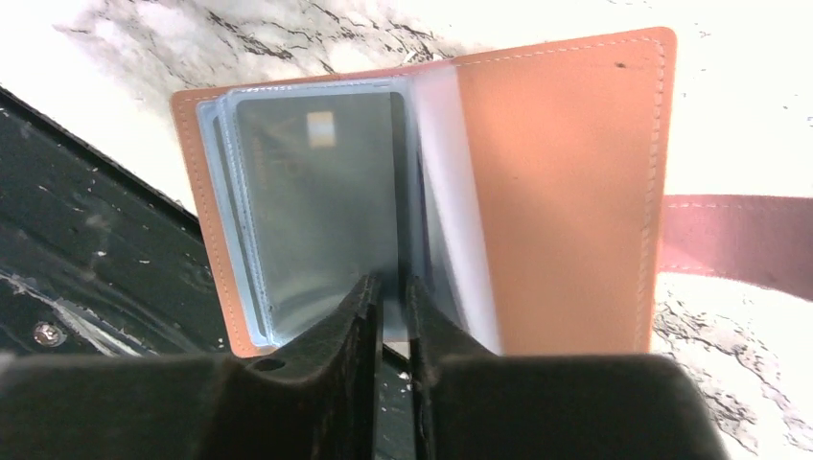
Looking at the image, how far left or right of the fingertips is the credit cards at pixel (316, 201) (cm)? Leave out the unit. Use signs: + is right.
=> -2.7
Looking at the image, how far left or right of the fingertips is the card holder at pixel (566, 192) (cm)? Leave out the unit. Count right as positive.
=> +6.0
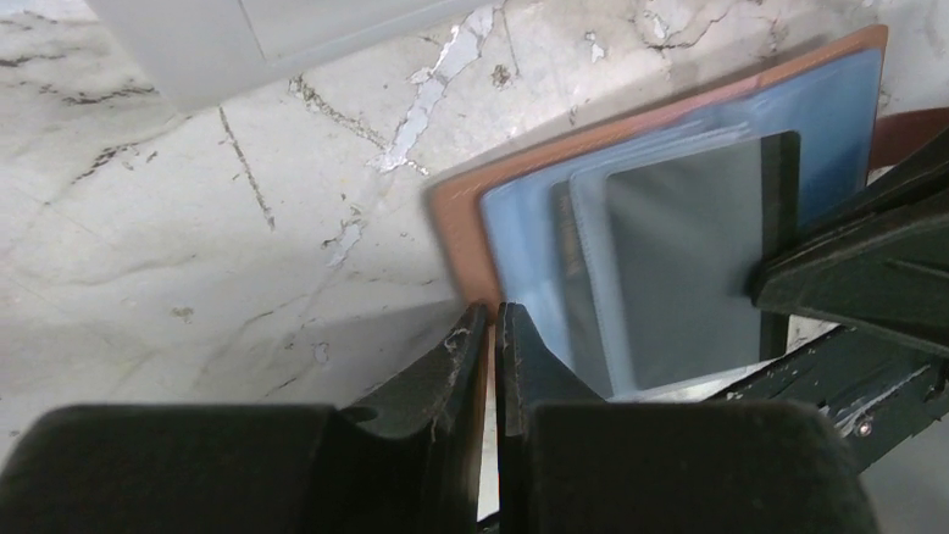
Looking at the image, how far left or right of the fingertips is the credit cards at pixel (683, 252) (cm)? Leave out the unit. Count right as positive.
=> +5.6
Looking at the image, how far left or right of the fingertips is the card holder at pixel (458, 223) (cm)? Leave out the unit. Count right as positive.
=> -1.0
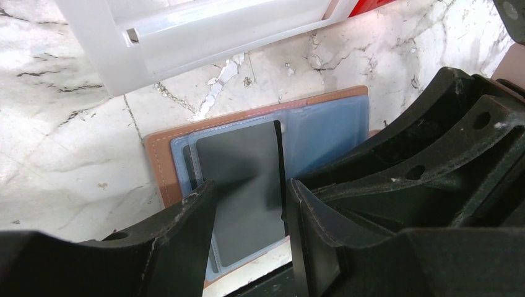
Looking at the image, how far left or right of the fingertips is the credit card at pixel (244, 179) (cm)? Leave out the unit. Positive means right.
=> -0.6
